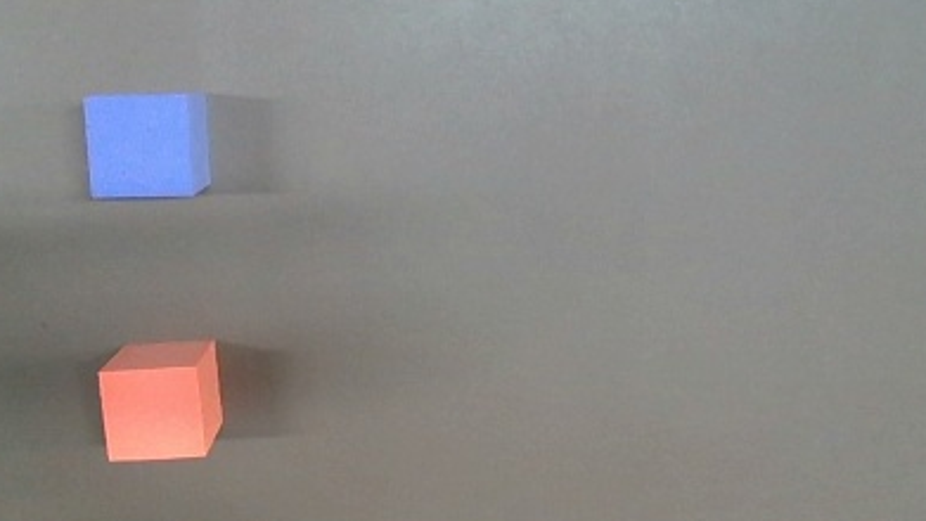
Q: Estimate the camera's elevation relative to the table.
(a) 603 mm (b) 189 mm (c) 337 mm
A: (a)
